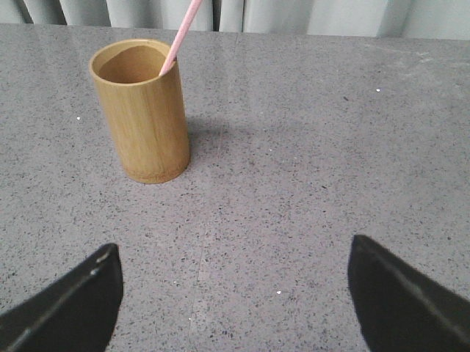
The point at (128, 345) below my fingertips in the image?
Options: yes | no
yes
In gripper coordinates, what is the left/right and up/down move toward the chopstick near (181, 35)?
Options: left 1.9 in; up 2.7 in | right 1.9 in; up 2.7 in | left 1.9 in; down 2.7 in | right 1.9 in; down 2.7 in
left 1.9 in; up 2.7 in
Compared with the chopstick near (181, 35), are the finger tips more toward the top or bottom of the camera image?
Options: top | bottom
bottom
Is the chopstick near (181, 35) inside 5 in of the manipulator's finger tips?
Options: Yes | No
No
